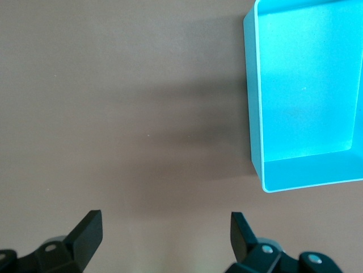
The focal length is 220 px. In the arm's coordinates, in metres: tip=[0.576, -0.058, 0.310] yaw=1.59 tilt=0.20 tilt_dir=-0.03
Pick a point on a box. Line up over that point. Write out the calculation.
Box: pixel (254, 114)
Going straight down, the gripper lands at: (177, 120)
Gap right in the picture ≈ 0.143 m
Gap up in the picture ≈ 0.021 m
Picture right, in the arm's axes = (cos(yaw), sin(yaw)) = (cos(1.59), sin(1.59)) = (-0.019, 1.000)
Picture up, in the arm's axes = (-sin(yaw), cos(yaw)) = (-1.000, -0.019)
Move = gap right · picture right + gap up · picture up = 0.143 · (-0.019, 1.000) + 0.021 · (-1.000, -0.019) = (-0.024, 0.143) m
Goal = tip + move = (0.576, -0.058) + (-0.024, 0.143) = (0.552, 0.085) m
Distance to move = √((-0.024)² + 0.143²) = 0.145 m
Already lined up (within 0.02 m)? 0.145 ≥ 0.02, so no
